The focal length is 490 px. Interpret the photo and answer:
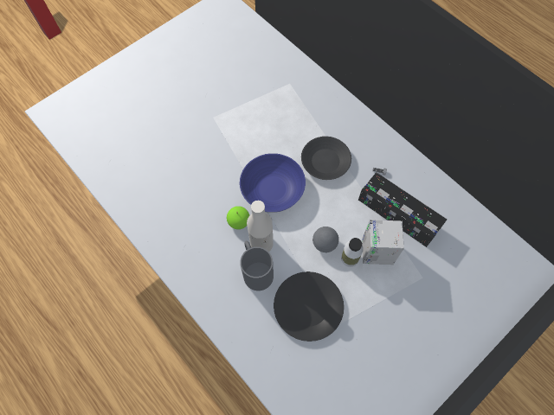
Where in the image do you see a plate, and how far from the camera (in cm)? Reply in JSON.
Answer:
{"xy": [308, 306], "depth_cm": 121.1}

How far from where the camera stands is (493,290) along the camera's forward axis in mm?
1227

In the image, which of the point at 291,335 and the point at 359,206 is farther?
the point at 359,206

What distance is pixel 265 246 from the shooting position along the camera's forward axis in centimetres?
122.7

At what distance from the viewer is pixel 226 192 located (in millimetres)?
1348

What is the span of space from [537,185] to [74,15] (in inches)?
93.19

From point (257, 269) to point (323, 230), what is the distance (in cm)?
19.4

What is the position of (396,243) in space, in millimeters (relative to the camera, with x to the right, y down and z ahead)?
(277, 84, 1148)

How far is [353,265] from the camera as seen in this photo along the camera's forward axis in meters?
1.25

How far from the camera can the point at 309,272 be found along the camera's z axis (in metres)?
1.24

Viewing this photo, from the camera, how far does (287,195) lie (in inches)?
52.58

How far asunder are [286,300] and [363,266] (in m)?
0.22

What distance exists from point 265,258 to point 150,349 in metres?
0.90

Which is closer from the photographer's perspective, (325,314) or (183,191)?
(325,314)

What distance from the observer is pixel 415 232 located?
1.25 metres

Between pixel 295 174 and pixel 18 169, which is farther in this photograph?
pixel 18 169

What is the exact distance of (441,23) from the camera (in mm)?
1217

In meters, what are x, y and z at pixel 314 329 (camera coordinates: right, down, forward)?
(0.090, 0.294, 1.182)
